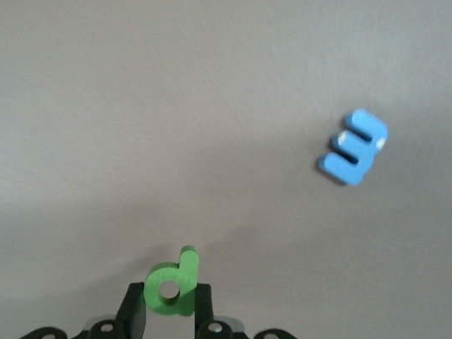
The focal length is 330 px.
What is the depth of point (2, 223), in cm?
19.0
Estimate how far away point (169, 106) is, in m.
0.182
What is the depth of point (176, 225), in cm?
19.1
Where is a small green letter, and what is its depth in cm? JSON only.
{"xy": [183, 272], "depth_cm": 14.8}
